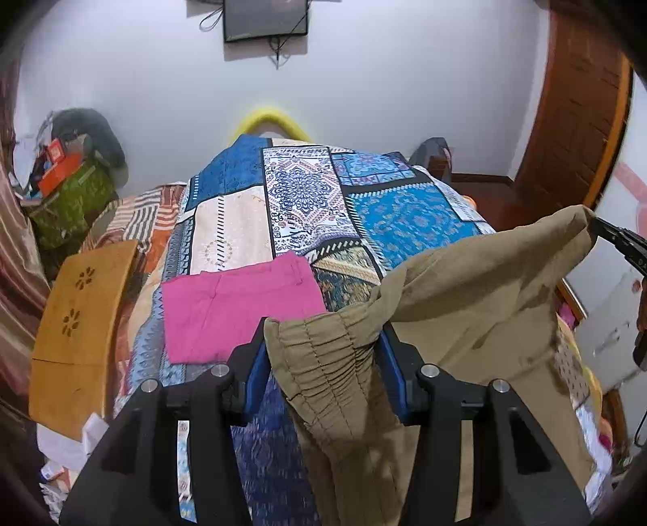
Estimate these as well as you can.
Q1. What depth does the camera see point (528, 320) at? Tell me briefly.
A1. In camera coordinates, point (528, 320) has a depth of 13.4 cm.

Q2. Need depth of point (235, 164) from the camera. Tell me briefly.
A2. Point (235, 164) lies at roughly 54.4 cm from the camera.

Q3. If I'm looking through this camera, how far away is point (531, 321)? Tell me briefly.
A3. Along the camera's viewing axis, point (531, 321) is 13.4 cm out.

Q4. What's the camera depth reading for point (334, 172)? Tell me briefly.
A4. Along the camera's viewing axis, point (334, 172) is 57.0 cm out.

Q5. How far away from the viewer does point (516, 310) sit? Tell me briefly.
A5. Point (516, 310) is at a depth of 13.8 cm.

